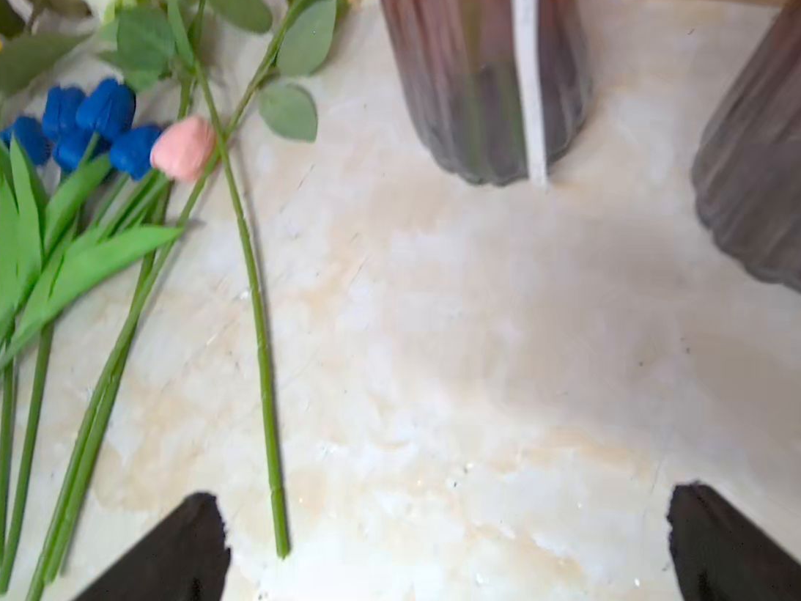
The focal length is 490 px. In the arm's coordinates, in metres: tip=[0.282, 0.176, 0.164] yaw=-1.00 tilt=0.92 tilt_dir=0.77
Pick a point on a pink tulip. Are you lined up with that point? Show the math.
Pink tulip: at (182, 149)
Where the gripper would land if it went straight down: (529, 506)
Error right in the image ≈ -0.217 m
Error up in the image ≈ 0.202 m
Image right, in the arm's axes = (cos(yaw), sin(yaw)) = (cos(-1.00), sin(-1.00)) = (0.540, -0.841)
Image up, in the arm's axes = (-sin(yaw), cos(yaw)) = (0.841, 0.540)
Move = error right × image right + error up × image up = -0.217 × (0.540, -0.841) + 0.202 × (0.841, 0.540) = (0.053, 0.292) m
New position = tip + move = (0.282, 0.176) + (0.053, 0.292) = (0.335, 0.468) m
Length of the move = √(0.053² + 0.292²) = 0.297 m
Lined up (within 0.02 m)? 0.297 ≥ 0.02, so no
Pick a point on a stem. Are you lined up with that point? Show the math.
Stem: at (45, 336)
Where the gripper would land if it went straight down: (529, 506)
Error right in the image ≈ -0.328 m
Error up in the image ≈ 0.096 m
Image right, in the arm's axes = (cos(yaw), sin(yaw)) = (cos(-1.00), sin(-1.00)) = (0.540, -0.841)
Image up, in the arm's axes = (-sin(yaw), cos(yaw)) = (0.841, 0.540)
Move = error right × image right + error up × image up = -0.328 × (0.540, -0.841) + 0.096 × (0.841, 0.540) = (-0.096, 0.328) m
New position = tip + move = (0.282, 0.176) + (-0.096, 0.328) = (0.186, 0.504) m
Length of the move = √((-0.096)² + 0.328²) = 0.342 m
Lined up (within 0.02 m)? 0.342 ≥ 0.02, so no
